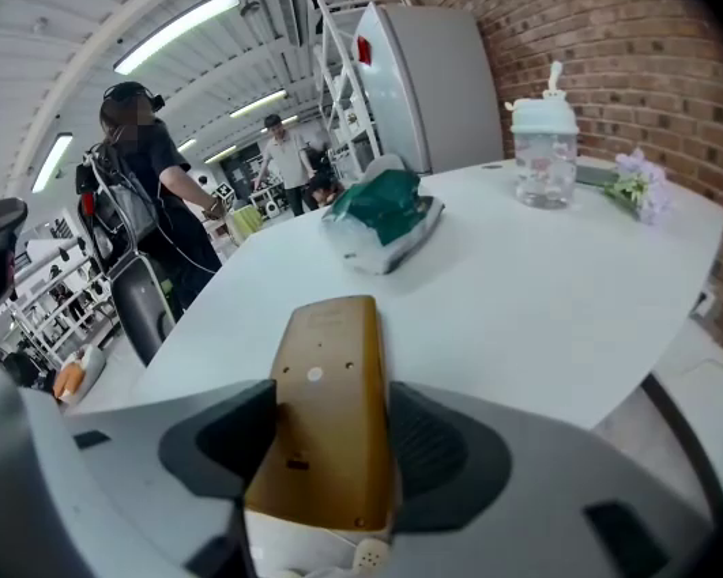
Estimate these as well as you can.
Q: How far apart, point to point, are the calculator at 324,396 and the point at 400,157 in centimeters?
A: 125.7 cm.
Q: Estimate depth: the calculator at 324,396. Give it in centimeters.
A: 10.1 cm.
Q: Estimate depth: the point at 221,342. Give it in centimeters.
A: 18.7 cm.
Q: From this vantage point, how far off is the point at 470,129 in centimeters?
A: 82.4 cm.
Q: i need the depth for the point at 210,127
Give it in centimeters.
A: 325.5 cm.
